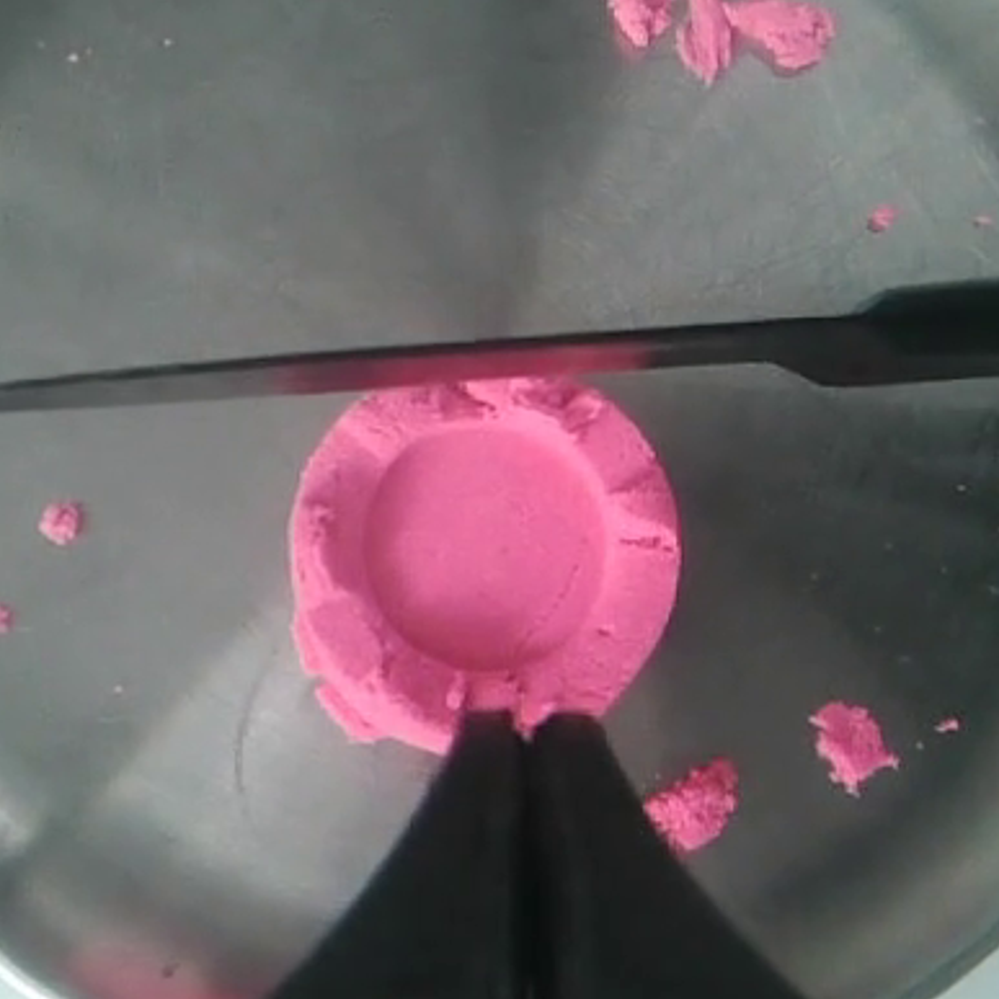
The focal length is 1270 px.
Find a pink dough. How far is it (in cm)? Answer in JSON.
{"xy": [484, 525], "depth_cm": 19.9}
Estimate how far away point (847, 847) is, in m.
0.21
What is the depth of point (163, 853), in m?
0.21
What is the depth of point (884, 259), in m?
0.24
